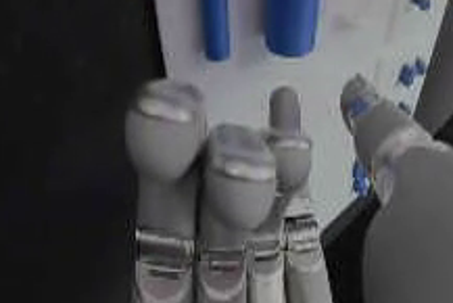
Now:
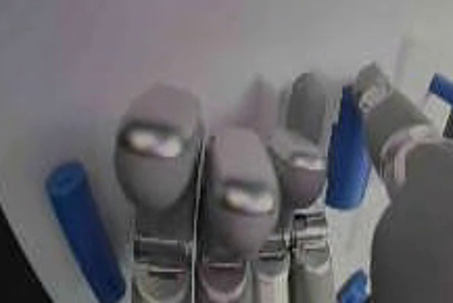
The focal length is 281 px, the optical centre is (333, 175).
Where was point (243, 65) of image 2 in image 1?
out of view
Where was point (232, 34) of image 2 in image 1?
out of view
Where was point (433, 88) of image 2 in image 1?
out of view
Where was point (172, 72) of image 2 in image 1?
out of view
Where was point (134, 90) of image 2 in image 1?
out of view
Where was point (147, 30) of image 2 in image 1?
out of view
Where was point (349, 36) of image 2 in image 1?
out of view
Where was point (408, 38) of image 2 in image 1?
out of view
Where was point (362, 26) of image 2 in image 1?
out of view
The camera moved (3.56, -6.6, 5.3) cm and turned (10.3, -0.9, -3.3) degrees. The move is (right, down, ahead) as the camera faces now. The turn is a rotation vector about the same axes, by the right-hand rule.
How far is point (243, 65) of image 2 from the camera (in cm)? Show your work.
In image 1: out of view, so can't triangulate
Depth by eye ≈ 11.0 cm
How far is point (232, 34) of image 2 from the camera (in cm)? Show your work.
In image 1: out of view, so can't triangulate
Depth by eye ≈ 10.0 cm
